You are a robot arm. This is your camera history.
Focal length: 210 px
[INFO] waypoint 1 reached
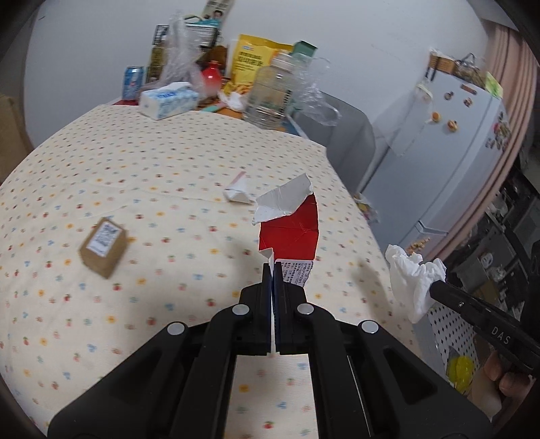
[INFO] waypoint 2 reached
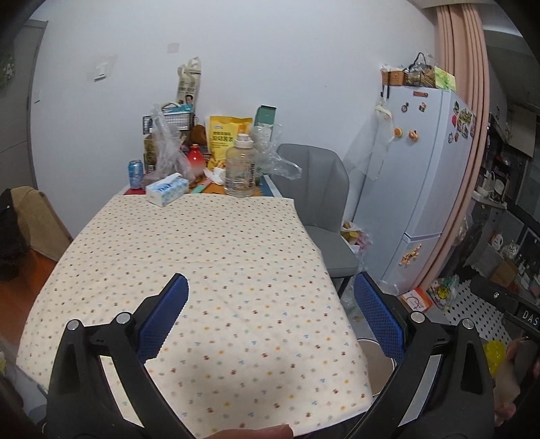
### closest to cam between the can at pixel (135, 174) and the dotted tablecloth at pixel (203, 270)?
It's the dotted tablecloth.

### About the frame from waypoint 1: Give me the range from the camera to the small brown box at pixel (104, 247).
Roughly 13.5cm.

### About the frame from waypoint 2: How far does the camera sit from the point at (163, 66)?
81.0cm.

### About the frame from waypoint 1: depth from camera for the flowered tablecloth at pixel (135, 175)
24.7cm, roughly.

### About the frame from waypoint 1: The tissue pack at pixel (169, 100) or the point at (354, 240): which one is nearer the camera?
It looks like the point at (354, 240) is nearer.

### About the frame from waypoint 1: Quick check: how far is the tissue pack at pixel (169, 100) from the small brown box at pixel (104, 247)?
About 40.1cm, straight-line.

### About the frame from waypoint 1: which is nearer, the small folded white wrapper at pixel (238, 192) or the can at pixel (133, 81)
It looks like the small folded white wrapper is nearer.

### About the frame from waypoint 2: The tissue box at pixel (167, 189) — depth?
About 62.5cm from the camera.

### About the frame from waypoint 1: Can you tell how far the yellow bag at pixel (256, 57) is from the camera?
The yellow bag at pixel (256, 57) sits about 59.4cm away.

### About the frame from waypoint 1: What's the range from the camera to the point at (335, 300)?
Maybe 21.3cm.

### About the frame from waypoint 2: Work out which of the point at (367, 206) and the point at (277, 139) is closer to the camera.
The point at (277, 139) is closer.

